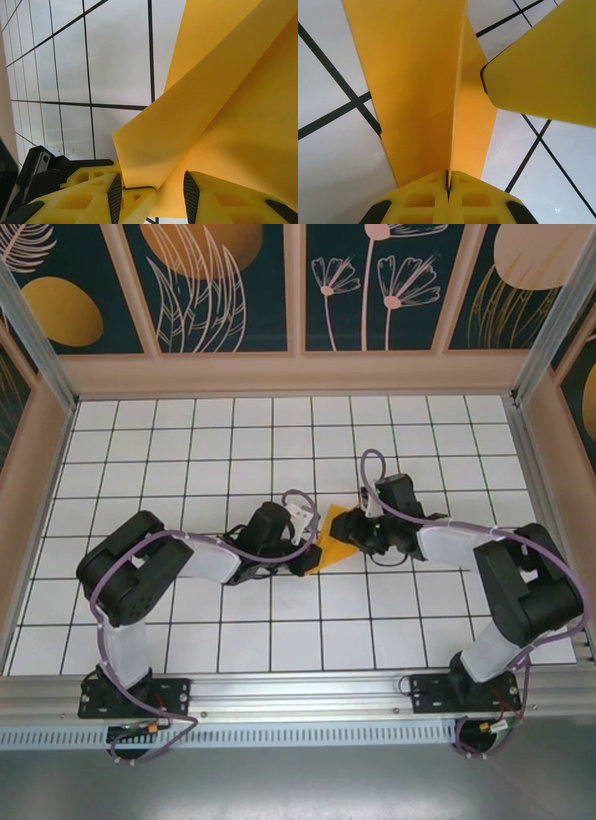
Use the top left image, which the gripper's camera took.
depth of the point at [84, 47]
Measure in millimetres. 209 millimetres
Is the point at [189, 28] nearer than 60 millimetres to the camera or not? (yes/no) no
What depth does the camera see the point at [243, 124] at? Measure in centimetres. 9.9 centimetres
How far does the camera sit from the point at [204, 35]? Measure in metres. 0.108 metres
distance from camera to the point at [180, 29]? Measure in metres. 0.119 metres
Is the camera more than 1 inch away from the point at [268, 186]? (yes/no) yes
